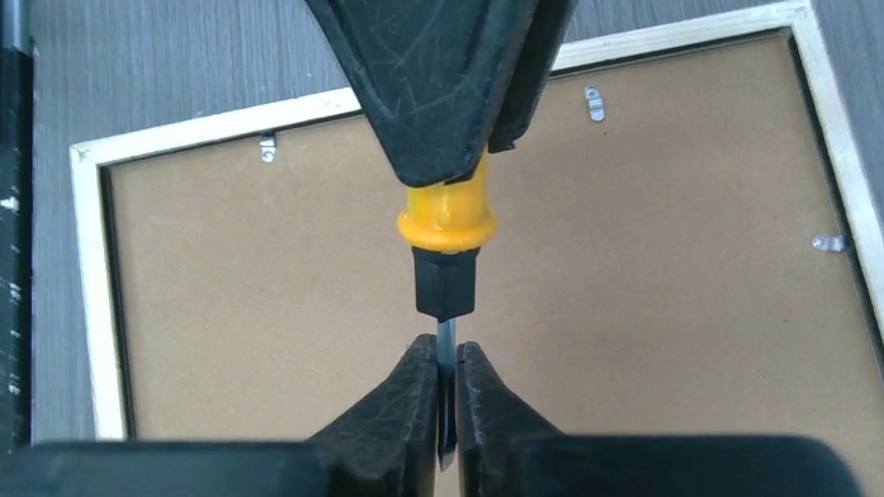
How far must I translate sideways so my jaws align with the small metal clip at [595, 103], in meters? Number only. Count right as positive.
0.084
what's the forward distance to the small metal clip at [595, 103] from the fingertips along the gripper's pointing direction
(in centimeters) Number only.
20.2
